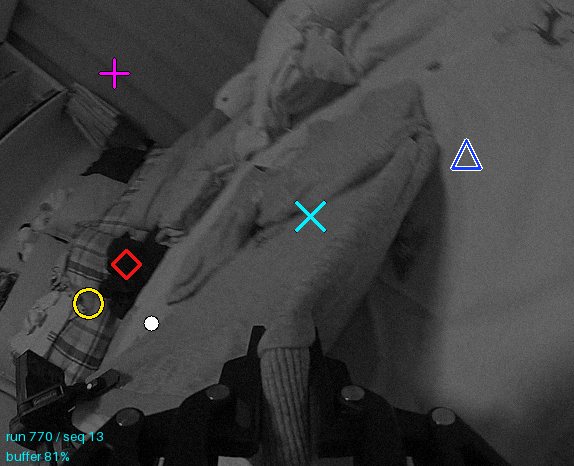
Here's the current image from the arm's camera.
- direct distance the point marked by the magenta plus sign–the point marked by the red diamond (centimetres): 135.3
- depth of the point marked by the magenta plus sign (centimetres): 134.8
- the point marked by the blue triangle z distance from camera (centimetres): 20.4
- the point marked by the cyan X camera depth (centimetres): 31.8
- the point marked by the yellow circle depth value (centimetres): 79.1
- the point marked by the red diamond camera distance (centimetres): 71.9
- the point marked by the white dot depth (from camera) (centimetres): 54.5
